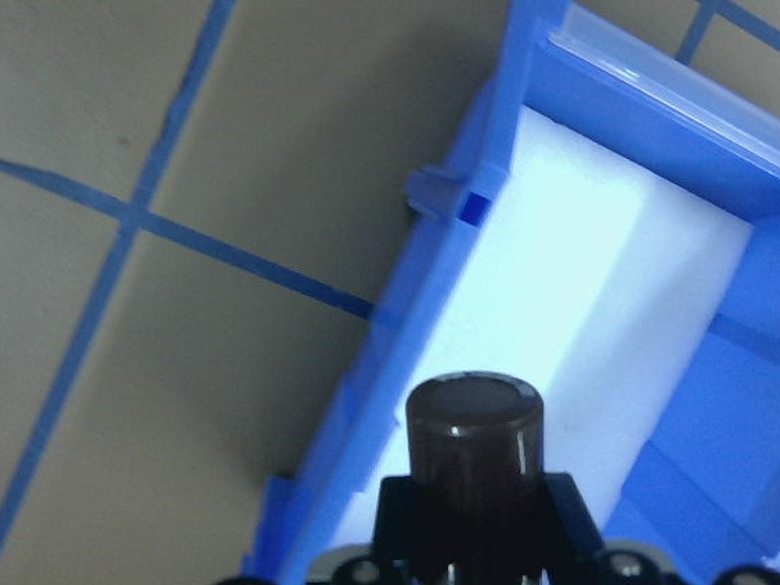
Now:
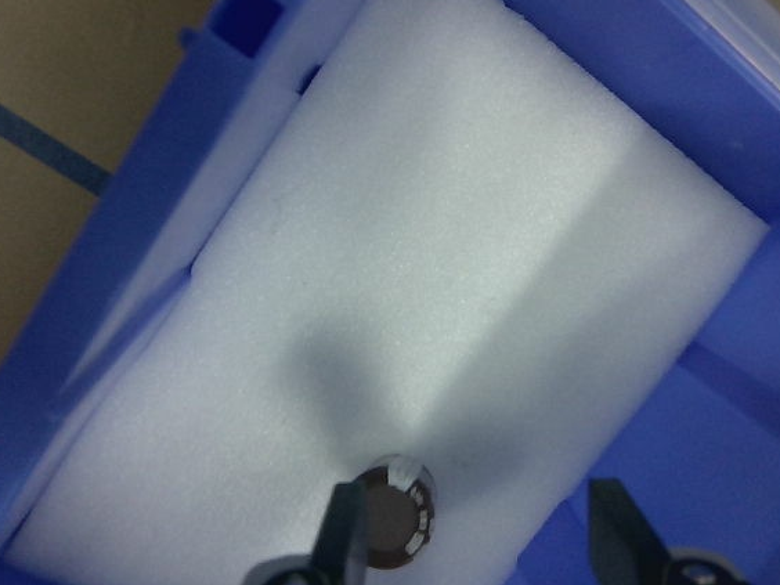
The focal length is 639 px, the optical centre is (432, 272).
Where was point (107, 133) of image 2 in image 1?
[340, 265]
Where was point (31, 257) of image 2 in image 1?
[305, 353]
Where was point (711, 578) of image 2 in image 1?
on the gripper
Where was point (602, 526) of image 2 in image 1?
on the gripper
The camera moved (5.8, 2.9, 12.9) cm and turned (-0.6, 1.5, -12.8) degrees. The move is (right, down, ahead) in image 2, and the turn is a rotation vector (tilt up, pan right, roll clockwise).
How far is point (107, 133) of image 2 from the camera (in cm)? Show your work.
Match in image 1: (340, 265)
Lens distortion: small
With the camera's turn undone = (340, 265) rotated by (0.6, -1.5, 12.8) degrees = (328, 236)
Shift in x = 328 − 107 = 221 px
Pixels from centre = 328 − 432 = -104 px
Depth = (focal length × move right − pixels from centre × move ahead) ÷ shift = (639 × 5.8 − (-104) × 12.9) ÷ 221 = (3706.2 − (-1341.6)) ÷ 221 = 5047.8 ÷ 221 = 22.8 cm
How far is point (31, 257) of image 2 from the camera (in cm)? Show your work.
Match in image 1: (305, 353)
Lens distortion: small
With the camera's turn undone = (305, 353) rotated by (0.6, -1.5, 12.8) degrees = (274, 315)
Shift in x = 274 − 31 = 243 px
Pixels from centre = 274 − 432 = -158 px
Depth = (focal length × move right − pixels from centre × move ahead) ÷ shift = (639 × 5.8 − (-158) × 12.9) ÷ 243 = (3706.2 − (-2038.2)) ÷ 243 = 5744.4 ÷ 243 = 23.6 cm
